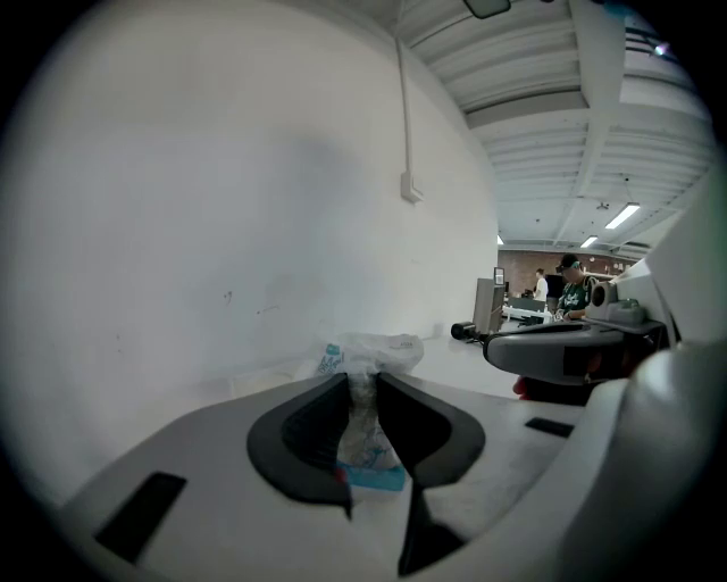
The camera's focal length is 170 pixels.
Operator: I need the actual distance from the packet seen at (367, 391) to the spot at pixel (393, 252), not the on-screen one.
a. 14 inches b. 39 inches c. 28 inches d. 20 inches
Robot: d. 20 inches
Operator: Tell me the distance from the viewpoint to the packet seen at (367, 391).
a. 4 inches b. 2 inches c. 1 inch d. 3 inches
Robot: a. 4 inches
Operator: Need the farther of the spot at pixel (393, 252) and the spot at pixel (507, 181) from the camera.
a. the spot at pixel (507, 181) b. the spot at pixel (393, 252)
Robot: a. the spot at pixel (507, 181)
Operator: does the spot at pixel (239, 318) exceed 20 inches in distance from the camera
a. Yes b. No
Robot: b. No
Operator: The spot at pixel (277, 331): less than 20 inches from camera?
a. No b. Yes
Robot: b. Yes
